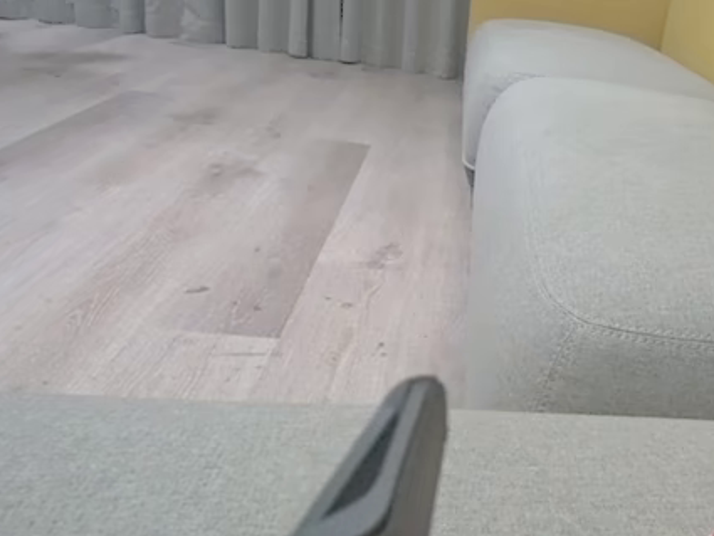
Query: Is the grey cushion located at (x=81, y=518) more in the foreground than pixel (x=173, y=57)? Write 1 for yes and 0 for no.
Result: 1
Query: How far is pixel (x=642, y=113) away from pixel (x=91, y=5)?
Result: 2.97m
Query: I'd like to know the distance between pixel (x=173, y=57) and pixel (x=600, y=17).
Result: 1.52m
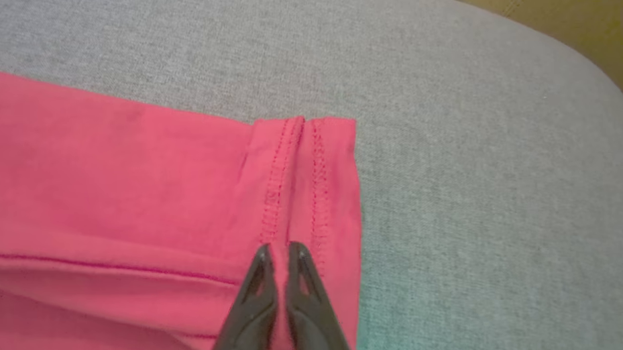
Query: Is pixel (x=575, y=192) more in the foreground than the stitched red hem located at (x=310, y=173)? Write 1 for yes and 0 for no.
Result: 0
Query: How far is pixel (x=575, y=192) away from the stitched red hem located at (x=310, y=173)?
Result: 0.16m
Query: I'd like to know the distance between pixel (x=375, y=303) and pixel (x=608, y=316).
Result: 0.12m
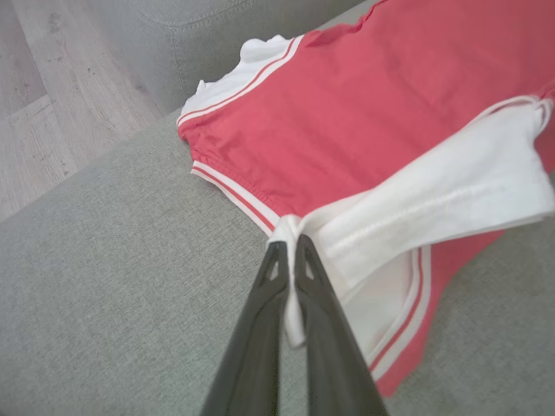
Query: Is pixel (x=130, y=337) more in the foreground than the garment located at (x=383, y=115)? Write 1 for yes and 0 for no.
Result: 1
Query: How far is pixel (x=165, y=55) away from the garment located at (x=383, y=115)?
Result: 0.35m
Query: I'd like to know the distance between pixel (x=358, y=130) and pixel (x=229, y=45).
Result: 0.29m
